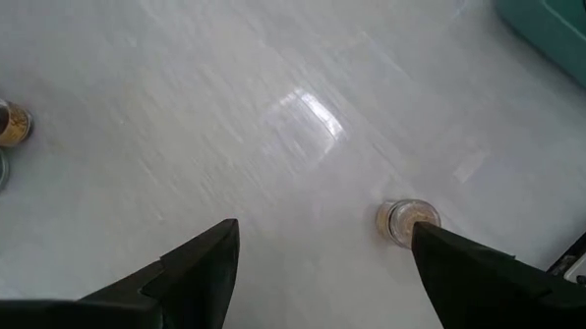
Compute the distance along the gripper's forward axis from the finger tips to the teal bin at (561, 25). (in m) Close to 0.192 meters.
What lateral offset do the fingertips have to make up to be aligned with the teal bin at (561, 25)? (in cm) 20.7 centimeters right to line up with the teal bin at (561, 25).
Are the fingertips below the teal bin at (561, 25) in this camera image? Yes.
